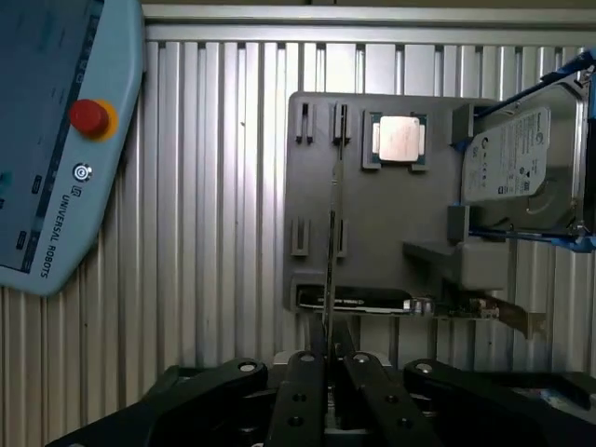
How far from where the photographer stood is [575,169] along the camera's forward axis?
8.53 inches

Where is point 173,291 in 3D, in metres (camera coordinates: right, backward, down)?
(-0.126, -0.373, 0.065)

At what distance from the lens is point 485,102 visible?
32.4 cm

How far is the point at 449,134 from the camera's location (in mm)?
360

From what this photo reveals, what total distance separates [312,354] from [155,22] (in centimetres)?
38.4

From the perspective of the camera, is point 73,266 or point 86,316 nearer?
point 73,266

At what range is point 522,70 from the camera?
1.203 ft

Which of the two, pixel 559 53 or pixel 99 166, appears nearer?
pixel 99 166

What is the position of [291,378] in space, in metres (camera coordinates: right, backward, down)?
(-0.002, -0.098, 0.040)

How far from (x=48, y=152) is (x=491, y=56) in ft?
1.439

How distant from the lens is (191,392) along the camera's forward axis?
0.294ft

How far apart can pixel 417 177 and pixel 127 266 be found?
306 millimetres

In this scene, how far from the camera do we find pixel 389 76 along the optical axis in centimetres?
36.6

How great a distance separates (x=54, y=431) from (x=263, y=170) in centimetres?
34.5

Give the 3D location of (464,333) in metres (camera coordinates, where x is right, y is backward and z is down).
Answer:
(0.171, -0.373, 0.109)

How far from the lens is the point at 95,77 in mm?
328

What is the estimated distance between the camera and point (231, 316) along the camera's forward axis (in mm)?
374

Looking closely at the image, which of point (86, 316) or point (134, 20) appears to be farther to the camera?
point (86, 316)

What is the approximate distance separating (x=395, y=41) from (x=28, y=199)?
385 mm

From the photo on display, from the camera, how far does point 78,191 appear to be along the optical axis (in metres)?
0.334

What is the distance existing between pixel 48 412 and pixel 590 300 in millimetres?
570
